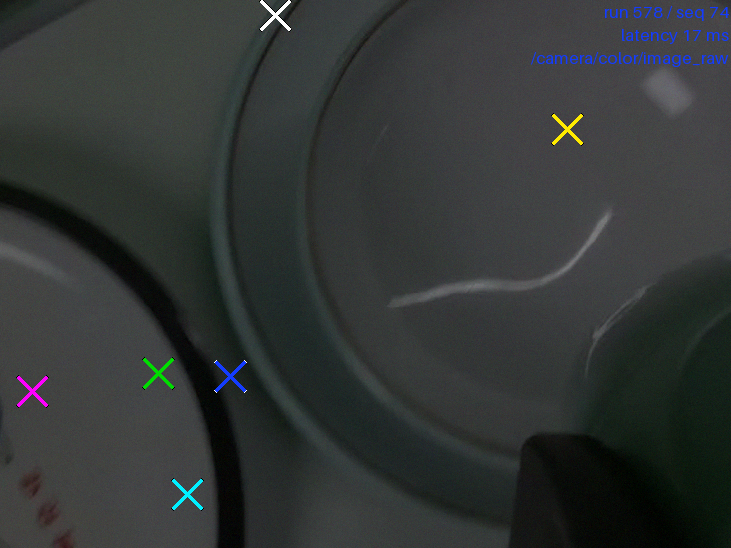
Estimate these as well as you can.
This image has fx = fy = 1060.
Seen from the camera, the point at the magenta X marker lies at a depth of 285 millimetres.
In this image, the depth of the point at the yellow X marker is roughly 313 millimetres.
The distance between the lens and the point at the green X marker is 281 millimetres.
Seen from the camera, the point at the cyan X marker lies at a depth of 280 millimetres.
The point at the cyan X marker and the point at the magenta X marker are 52 millimetres apart.
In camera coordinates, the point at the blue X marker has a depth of 298 millimetres.
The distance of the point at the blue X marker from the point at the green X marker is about 24 millimetres.
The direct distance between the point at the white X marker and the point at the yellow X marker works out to 89 millimetres.
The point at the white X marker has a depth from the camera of 295 millimetres.
